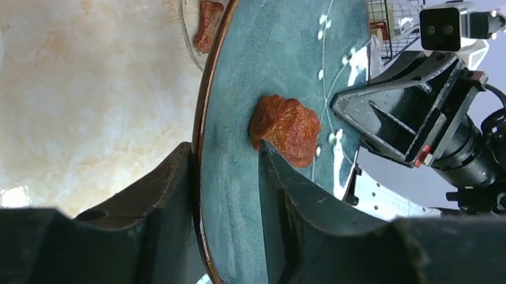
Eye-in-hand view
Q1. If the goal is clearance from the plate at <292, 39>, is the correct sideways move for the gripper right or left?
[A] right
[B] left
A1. B

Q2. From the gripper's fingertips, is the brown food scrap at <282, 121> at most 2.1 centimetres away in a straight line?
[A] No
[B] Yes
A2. A

